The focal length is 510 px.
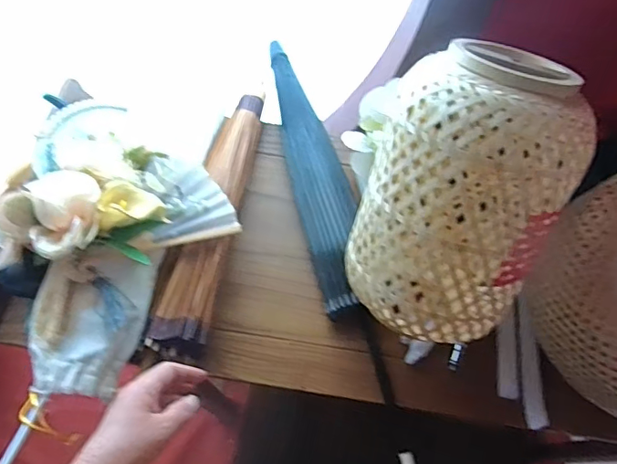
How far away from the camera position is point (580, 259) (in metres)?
0.532

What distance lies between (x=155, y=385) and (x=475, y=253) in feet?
1.052

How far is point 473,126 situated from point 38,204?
17.92 inches

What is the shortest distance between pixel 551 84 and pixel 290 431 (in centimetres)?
71.6

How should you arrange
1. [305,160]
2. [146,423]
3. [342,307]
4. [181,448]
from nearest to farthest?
[146,423]
[342,307]
[305,160]
[181,448]

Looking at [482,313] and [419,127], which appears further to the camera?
[482,313]

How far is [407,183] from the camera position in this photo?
18.84 inches

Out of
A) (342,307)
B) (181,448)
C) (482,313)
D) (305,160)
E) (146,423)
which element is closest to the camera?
(146,423)

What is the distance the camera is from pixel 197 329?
57.8cm

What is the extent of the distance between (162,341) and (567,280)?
447mm

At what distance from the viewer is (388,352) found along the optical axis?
659 mm

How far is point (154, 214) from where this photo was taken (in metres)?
0.589

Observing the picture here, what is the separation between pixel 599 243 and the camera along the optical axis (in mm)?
518

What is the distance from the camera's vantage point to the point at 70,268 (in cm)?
59.3

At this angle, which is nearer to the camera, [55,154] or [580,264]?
[580,264]

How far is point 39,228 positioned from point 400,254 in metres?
0.395

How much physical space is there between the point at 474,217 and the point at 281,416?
0.635m

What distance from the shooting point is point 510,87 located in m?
0.422

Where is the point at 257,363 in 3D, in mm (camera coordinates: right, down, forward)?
(-64, 166, 646)

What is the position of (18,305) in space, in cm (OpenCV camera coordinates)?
(-37.6, 9.5, 66.4)

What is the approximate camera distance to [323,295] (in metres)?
0.676

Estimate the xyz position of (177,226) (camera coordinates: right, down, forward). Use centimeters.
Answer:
(-16.2, -0.6, 63.5)

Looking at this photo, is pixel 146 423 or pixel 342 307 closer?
pixel 146 423
